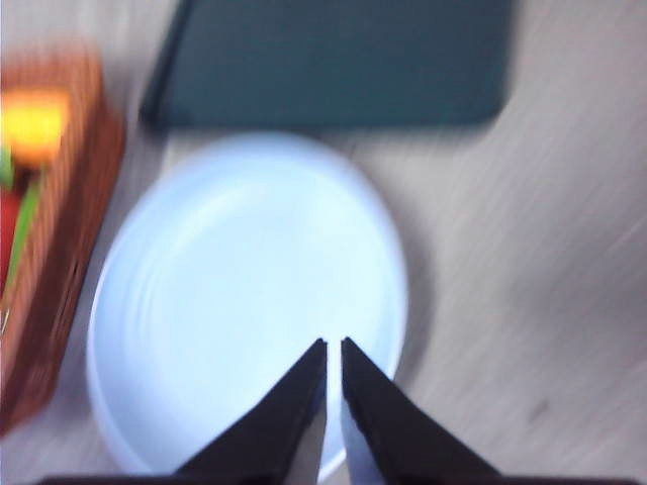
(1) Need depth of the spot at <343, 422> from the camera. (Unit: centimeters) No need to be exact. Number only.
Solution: 10
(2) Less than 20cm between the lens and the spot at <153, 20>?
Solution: No.
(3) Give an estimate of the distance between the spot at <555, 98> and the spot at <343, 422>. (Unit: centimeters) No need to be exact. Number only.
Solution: 21
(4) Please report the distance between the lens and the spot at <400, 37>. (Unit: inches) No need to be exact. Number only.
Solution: 11
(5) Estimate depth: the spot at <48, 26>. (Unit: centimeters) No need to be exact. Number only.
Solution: 46
